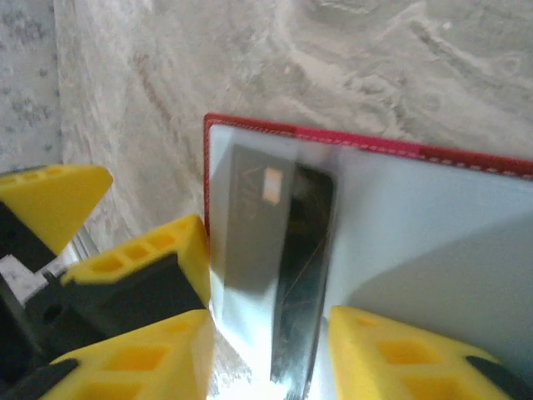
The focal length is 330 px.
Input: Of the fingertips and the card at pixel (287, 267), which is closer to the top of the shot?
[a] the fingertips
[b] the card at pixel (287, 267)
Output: b
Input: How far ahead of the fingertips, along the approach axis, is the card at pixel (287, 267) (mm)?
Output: 24 mm
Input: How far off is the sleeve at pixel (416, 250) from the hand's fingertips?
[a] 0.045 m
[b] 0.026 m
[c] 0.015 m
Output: a
